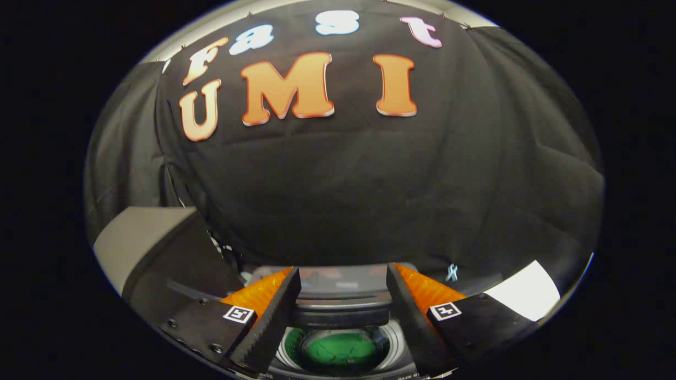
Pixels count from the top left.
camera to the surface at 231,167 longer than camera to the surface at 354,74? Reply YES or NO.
YES
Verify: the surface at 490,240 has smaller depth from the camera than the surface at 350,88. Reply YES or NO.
NO
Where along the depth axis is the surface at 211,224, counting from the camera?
About 0.936 m
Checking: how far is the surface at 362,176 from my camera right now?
About 0.725 m
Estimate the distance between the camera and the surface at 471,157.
About 0.666 m
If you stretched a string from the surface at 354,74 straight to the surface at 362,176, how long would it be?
About 0.493 m
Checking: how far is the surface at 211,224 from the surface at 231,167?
About 0.564 m
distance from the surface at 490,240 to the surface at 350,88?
About 1.204 m
